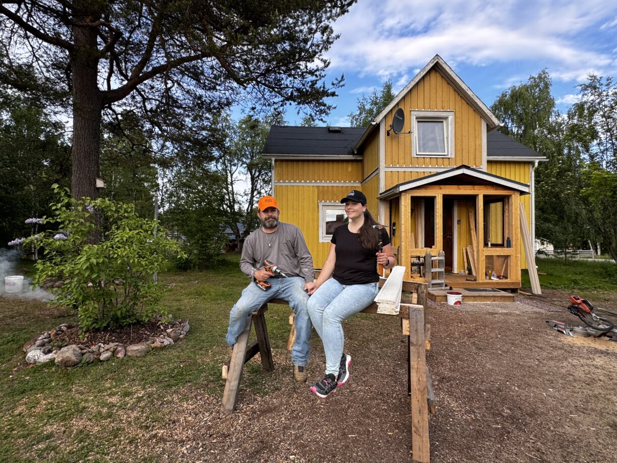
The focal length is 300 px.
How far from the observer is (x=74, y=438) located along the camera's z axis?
7.52 feet

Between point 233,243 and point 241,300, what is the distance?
2567cm

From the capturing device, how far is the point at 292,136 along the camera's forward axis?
12.6 metres

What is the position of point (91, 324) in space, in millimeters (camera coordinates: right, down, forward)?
(-2971, 1276, 4184)

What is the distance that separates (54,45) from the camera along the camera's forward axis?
21.7 ft

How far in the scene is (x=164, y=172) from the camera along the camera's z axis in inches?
934

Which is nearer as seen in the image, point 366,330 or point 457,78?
point 366,330

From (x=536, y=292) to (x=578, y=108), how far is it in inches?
285

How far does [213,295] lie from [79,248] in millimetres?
3749

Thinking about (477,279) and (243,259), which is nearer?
(243,259)

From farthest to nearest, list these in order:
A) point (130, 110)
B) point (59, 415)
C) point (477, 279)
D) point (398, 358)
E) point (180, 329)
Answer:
point (130, 110), point (477, 279), point (180, 329), point (398, 358), point (59, 415)

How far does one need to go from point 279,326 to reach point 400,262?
391 cm

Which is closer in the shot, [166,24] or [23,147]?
[166,24]

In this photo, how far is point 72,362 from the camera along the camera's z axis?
3.54m

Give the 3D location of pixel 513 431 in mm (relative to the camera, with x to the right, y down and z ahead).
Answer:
(1611, 1571, 2391)

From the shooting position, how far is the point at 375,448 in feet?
7.19

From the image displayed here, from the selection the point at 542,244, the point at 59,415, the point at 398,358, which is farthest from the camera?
the point at 542,244

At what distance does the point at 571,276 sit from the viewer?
10.2 m

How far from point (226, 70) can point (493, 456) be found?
7882 mm

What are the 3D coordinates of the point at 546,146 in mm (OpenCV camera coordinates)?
(14062, -5045, 18000)

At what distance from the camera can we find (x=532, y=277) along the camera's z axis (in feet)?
26.0

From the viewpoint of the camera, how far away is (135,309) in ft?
15.5

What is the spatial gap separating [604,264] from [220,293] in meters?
15.5
